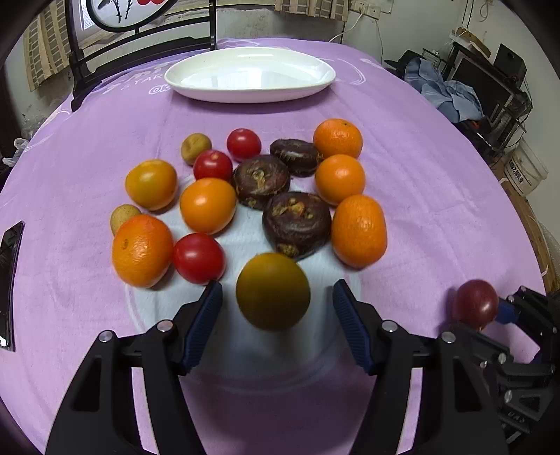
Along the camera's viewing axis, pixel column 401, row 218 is 16.1 centimeters out.
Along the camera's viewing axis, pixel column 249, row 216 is 15.1 centimeters out.
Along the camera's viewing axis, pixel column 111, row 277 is 11.6 centimeters out.
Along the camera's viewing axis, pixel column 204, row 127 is 19.9 centimeters out.
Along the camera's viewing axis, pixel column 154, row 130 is 19.5 centimeters out.
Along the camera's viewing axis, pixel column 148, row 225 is 10.6 centimeters out.
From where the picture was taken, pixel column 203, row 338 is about 7.7 centimeters away.
